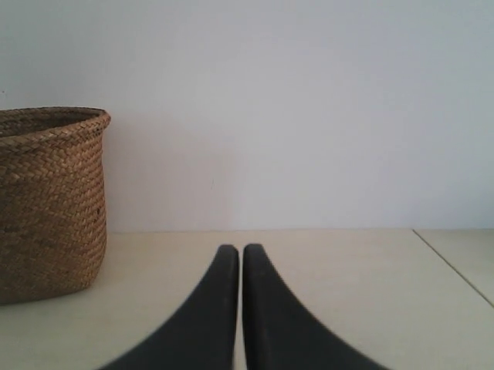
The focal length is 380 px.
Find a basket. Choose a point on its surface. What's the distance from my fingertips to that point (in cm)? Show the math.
Where the fingertips would meet: pixel (243, 268), depth ≈ 12.0 cm
Basket: pixel (52, 186), depth ≈ 46.5 cm
Ahead = object depth - fingertip depth = 46.5 - 12.0 = 34.5 cm
Right of the fingertips ≈ -23.4 cm
Down from the fingertips ≈ -0.8 cm
Distance = √(ahead² + right² + down²) = √(34.5² + (-23.4)² + (-0.8)²) = 41.7 cm
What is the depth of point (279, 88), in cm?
61.8
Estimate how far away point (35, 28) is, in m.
0.580
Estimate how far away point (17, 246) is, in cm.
46.6
